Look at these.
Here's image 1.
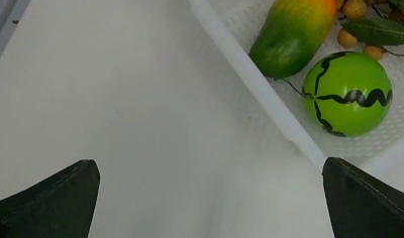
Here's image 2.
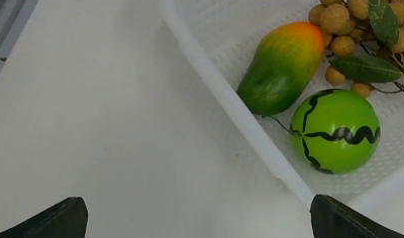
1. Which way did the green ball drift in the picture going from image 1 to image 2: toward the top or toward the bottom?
toward the bottom
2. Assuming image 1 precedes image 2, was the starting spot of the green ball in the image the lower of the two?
no
